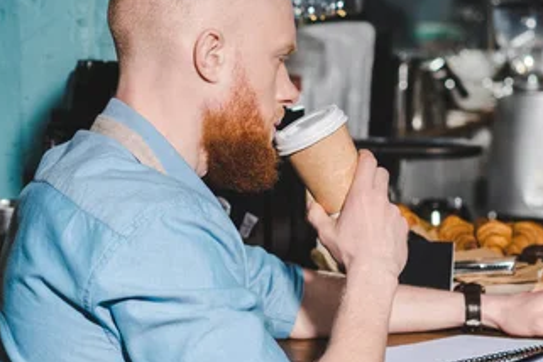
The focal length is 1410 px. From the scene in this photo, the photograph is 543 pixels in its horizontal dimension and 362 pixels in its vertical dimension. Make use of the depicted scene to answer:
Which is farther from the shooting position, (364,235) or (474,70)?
(474,70)

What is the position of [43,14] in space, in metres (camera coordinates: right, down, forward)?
(-0.48, -0.35, 2.97)

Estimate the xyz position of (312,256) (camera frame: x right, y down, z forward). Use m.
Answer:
(0.07, 0.13, 2.49)

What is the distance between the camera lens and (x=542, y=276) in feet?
7.50

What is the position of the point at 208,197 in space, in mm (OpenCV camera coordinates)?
(-71, 18, 1613)

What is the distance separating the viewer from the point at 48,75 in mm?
2983

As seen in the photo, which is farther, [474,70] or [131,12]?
[474,70]

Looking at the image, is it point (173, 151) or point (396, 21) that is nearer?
point (173, 151)

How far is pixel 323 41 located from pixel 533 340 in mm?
2138

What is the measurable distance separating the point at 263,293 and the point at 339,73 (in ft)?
6.96

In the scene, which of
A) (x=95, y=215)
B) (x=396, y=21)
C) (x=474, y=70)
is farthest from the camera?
(x=396, y=21)

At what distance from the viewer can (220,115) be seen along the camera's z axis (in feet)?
5.34

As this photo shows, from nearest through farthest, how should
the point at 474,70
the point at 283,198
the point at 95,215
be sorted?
the point at 95,215, the point at 283,198, the point at 474,70

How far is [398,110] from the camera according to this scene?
15.8ft

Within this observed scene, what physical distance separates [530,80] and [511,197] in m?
0.75

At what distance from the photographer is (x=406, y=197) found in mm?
4507

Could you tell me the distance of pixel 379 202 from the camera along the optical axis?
1.67 metres

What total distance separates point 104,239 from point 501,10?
2850mm

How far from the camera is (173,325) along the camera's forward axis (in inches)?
57.4

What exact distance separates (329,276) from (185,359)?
74 centimetres

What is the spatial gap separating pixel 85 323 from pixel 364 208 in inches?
14.0

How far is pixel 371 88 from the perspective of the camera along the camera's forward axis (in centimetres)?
436

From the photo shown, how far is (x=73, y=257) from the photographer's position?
151cm
